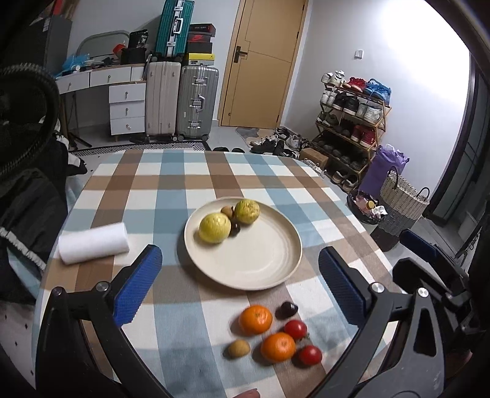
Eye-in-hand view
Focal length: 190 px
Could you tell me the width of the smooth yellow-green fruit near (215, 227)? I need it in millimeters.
roughly 50mm

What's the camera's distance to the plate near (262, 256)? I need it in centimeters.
It's roughly 30.4cm from the lens.

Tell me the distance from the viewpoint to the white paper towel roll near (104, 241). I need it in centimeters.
About 22.0cm.

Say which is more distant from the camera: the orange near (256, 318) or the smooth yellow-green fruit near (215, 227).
It would be the smooth yellow-green fruit.

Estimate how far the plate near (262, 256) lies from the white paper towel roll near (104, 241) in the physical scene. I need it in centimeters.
They're about 25.6cm apart.

